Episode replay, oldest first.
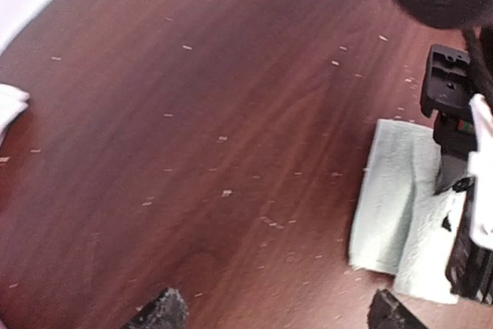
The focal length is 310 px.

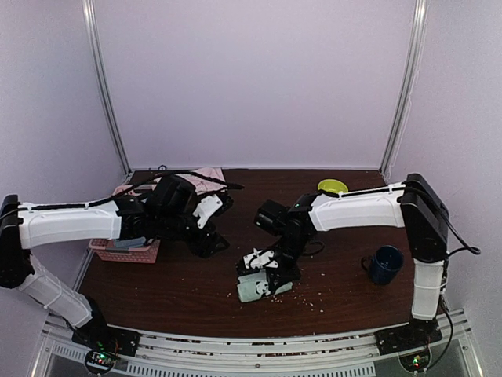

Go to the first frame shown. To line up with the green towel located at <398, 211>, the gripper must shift right.
